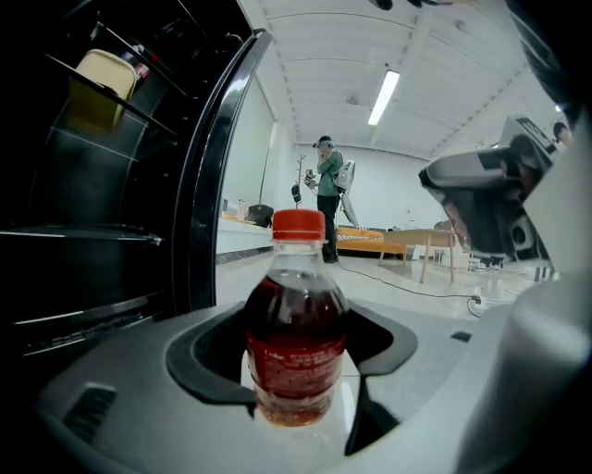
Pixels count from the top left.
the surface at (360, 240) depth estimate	8 feet
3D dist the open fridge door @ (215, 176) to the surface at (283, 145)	9 feet
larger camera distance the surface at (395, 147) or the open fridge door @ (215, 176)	the surface at (395, 147)
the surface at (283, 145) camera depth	8 feet
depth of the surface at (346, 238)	8 feet
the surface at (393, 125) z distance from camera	7 feet
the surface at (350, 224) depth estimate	10 feet
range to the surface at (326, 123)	9 feet
